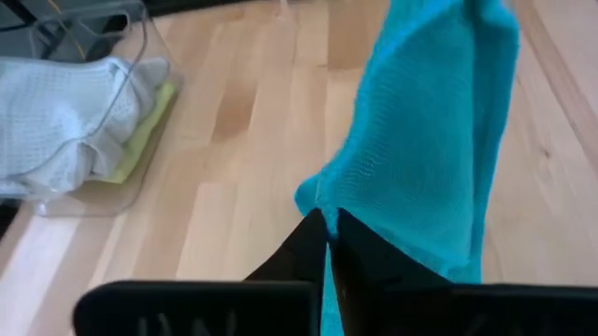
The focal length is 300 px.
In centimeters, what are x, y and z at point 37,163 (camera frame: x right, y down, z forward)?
(-30.6, -0.9, 34.7)

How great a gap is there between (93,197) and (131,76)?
5.95 inches

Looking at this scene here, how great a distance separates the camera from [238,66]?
440 mm

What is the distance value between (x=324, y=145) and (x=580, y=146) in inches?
9.34

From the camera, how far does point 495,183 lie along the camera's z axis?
27.0 centimetres

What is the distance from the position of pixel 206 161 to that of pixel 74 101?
18.6 centimetres

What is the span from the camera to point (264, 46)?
454mm

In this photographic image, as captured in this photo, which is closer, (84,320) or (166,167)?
(84,320)

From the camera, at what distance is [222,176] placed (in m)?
0.338

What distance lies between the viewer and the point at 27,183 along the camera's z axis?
0.939 feet

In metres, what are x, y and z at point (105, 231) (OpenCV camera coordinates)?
(-0.217, 0.067, 0.331)

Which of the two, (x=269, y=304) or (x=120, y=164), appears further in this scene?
(x=120, y=164)

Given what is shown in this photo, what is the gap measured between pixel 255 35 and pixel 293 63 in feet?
0.338

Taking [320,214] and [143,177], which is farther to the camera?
[143,177]

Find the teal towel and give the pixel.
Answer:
(317, 197)

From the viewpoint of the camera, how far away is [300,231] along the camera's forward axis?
0.274ft

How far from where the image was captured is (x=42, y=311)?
0.296 meters

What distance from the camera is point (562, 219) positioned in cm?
24.3
